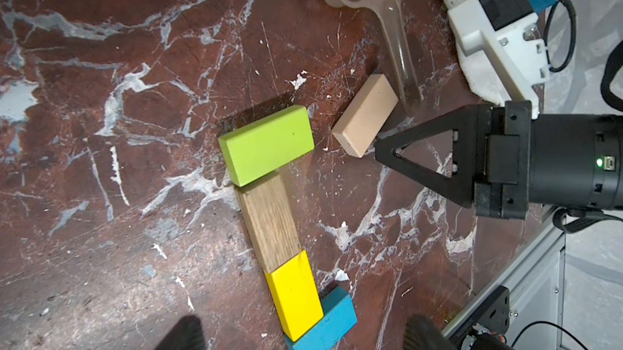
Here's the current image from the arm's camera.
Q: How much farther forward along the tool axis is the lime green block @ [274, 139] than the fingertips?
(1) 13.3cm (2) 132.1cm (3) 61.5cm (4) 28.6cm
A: 1
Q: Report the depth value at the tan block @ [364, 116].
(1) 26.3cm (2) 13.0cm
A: 1
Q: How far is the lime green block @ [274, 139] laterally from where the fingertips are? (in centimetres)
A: Left: 1.9cm.
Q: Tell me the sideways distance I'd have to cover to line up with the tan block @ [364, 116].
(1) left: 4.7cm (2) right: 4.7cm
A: 2
